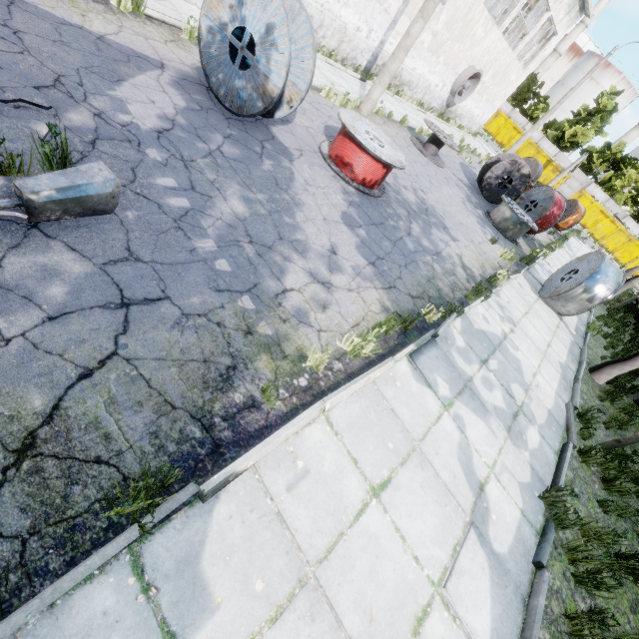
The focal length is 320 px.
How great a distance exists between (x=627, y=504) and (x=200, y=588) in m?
7.95

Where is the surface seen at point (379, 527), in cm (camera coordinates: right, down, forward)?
(60, 207, 317)

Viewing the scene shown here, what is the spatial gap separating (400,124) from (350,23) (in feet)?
14.9

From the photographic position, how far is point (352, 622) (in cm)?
259

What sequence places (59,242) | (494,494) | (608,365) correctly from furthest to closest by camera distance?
(608,365) > (494,494) > (59,242)

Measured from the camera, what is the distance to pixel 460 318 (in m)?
6.80

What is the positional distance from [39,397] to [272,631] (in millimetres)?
2382

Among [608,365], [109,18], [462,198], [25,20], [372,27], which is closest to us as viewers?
[25,20]

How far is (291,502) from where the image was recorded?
112 inches

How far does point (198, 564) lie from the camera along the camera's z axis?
2279 millimetres

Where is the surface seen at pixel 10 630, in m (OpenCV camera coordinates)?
(-1.58, 1.59, 1.63)

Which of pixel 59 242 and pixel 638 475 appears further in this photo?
pixel 638 475

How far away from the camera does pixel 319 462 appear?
321 cm

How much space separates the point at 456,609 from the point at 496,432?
2.75 metres

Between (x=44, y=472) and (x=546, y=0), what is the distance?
32.1m

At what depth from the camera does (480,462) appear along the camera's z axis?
4.53 metres

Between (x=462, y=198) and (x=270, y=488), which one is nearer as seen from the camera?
(x=270, y=488)

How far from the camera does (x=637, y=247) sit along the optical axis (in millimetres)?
34375

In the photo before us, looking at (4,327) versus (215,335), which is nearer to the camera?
(4,327)

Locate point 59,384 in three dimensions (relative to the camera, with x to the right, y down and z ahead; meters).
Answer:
(-1.98, 0.50, 2.44)

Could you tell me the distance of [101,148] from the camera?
4031 mm

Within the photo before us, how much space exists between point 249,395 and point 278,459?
26.4 inches

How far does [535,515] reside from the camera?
178 inches
